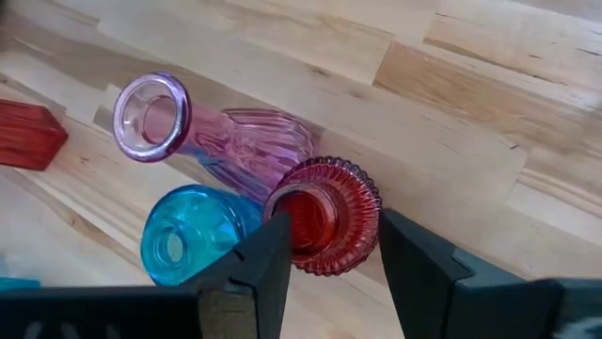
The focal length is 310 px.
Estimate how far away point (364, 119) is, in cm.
23.5
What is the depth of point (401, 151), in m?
0.23
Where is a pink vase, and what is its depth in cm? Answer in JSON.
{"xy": [151, 117], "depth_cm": 11.7}
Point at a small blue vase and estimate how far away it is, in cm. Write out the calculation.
Location: (203, 217)
Opposite edges: (142, 261), (236, 196)
Span in pixels = sqrt((236 - 142)^2 + (261 - 196)^2) = 114 px
Real span ≈ 6.3 cm
Distance from the camera = focal length * real span / span in pixels = 310 * 6.3 / 114 = 17.1 cm
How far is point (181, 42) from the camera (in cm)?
29.0
